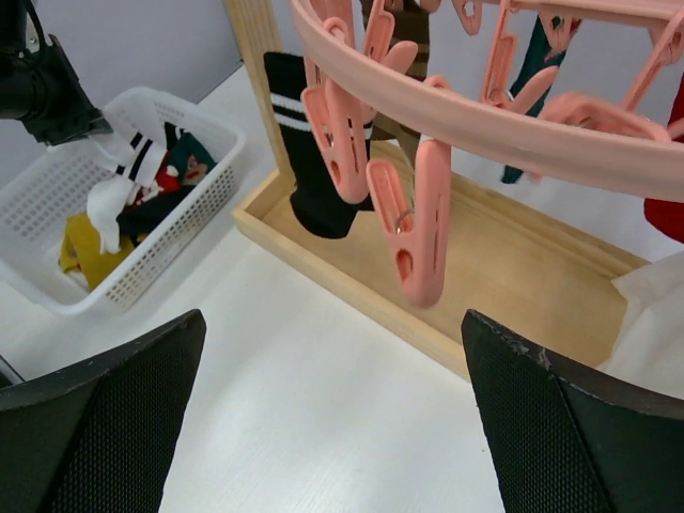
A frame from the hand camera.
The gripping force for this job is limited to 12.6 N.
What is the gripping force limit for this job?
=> The gripping force limit is 12.6 N.
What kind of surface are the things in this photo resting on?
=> A plain white tabletop
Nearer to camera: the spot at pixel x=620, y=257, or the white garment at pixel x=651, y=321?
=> The white garment at pixel x=651, y=321
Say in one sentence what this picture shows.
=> A pink clip hanger with socks hanging from it is seen close up above a white surface, with a basket of clothing items off to the left.
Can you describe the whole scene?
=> A pink plastic drying hanger with clothespins fills the upper right, with dark and striped socks hanging from it in front of a light wooden frame. At the left, a black robotic gripper reaches over a white perforated basket holding colourful clothing items. Two dark gripper fingers come into view at the bottom edges.
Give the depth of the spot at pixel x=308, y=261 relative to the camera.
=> Approx. 0.550 m
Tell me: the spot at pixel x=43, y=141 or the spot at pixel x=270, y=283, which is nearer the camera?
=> The spot at pixel x=43, y=141
